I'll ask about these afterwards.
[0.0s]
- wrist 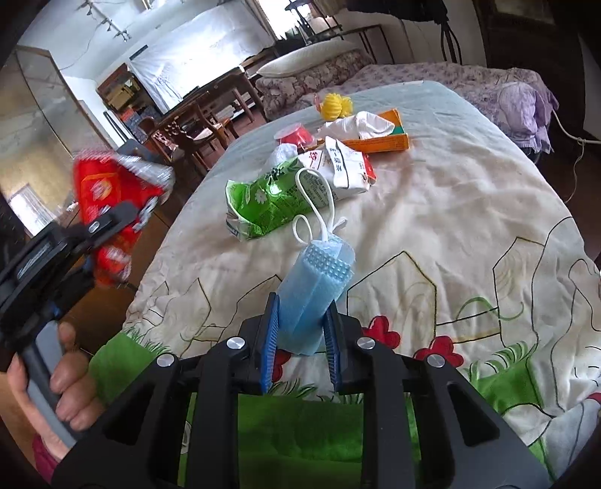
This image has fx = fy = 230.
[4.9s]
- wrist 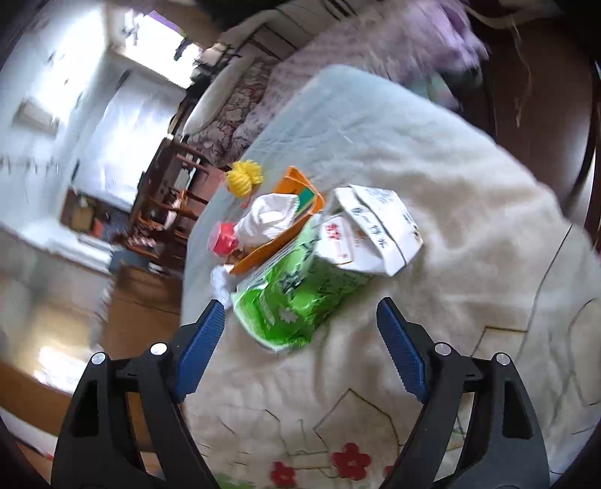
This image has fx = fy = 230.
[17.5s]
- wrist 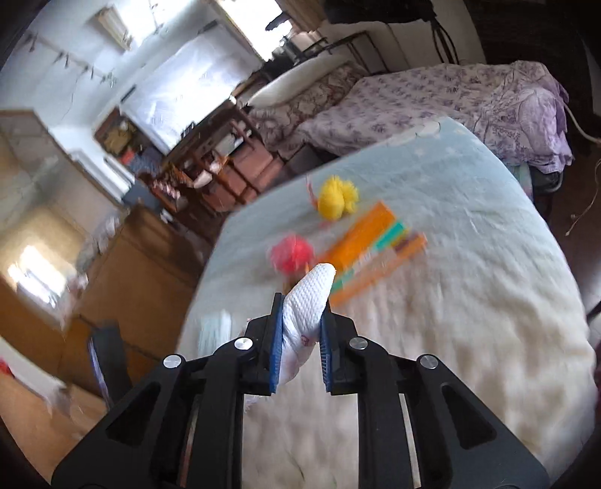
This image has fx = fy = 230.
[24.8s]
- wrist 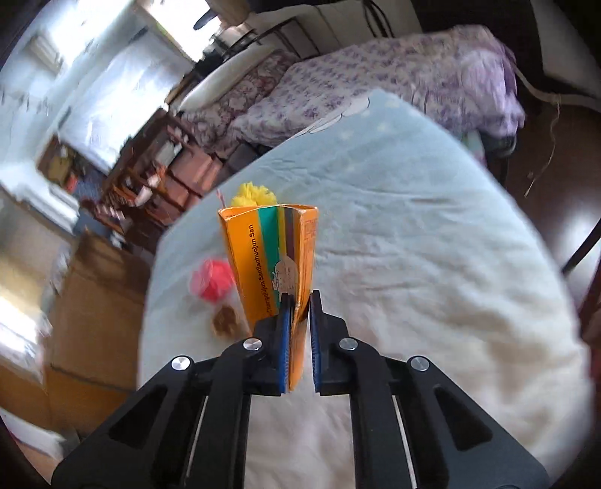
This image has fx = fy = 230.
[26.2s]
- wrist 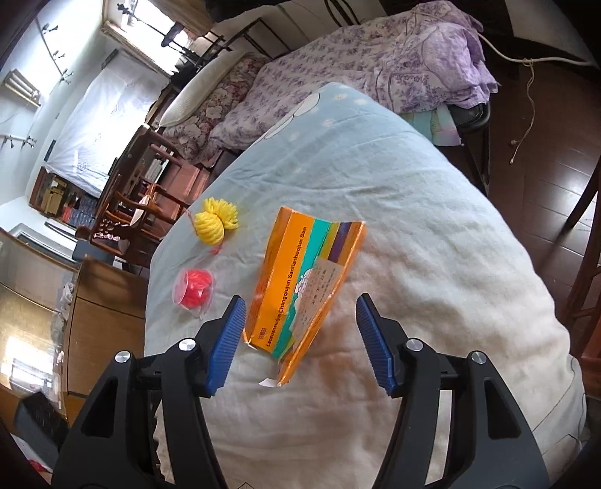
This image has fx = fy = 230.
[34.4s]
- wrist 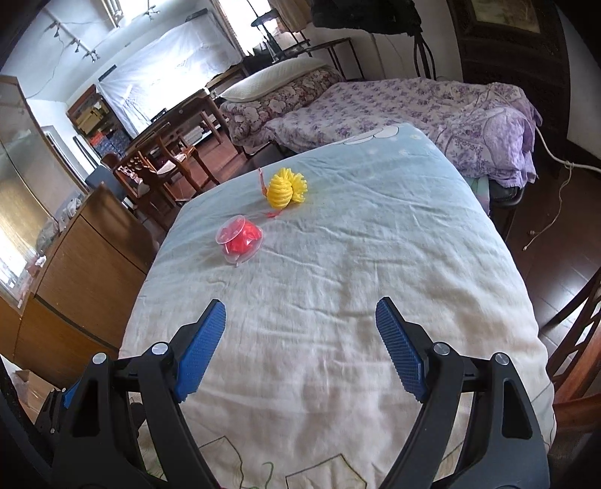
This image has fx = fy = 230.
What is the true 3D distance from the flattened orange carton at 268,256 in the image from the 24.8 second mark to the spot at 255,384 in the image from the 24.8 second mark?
About 2.4 inches.
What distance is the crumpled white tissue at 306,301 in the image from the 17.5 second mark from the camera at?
About 4.3 inches.
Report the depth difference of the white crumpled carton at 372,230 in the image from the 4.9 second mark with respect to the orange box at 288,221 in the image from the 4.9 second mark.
About -2.8 inches.
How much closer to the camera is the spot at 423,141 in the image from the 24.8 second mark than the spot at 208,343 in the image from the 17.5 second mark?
3.6 inches.
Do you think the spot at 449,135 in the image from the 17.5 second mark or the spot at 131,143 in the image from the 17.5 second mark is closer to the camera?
The spot at 449,135 in the image from the 17.5 second mark.
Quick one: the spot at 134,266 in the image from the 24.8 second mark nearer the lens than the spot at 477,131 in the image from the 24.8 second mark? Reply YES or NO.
NO.
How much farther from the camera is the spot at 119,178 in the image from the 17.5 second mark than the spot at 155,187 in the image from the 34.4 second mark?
52.2 inches.
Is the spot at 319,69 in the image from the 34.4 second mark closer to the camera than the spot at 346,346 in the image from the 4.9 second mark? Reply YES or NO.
NO.
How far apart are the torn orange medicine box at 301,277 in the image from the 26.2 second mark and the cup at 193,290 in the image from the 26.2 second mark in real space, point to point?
About 5.3 inches.
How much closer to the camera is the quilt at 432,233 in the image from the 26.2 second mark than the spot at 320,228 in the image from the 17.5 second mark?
6.3 inches.
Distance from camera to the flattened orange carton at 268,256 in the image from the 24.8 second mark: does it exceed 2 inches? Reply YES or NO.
YES.
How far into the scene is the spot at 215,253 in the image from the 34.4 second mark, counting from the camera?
About 11.1 inches.
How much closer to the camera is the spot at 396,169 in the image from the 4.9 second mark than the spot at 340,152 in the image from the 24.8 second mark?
3.0 inches.
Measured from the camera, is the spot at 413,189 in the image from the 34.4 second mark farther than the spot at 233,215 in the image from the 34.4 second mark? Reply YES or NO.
NO.
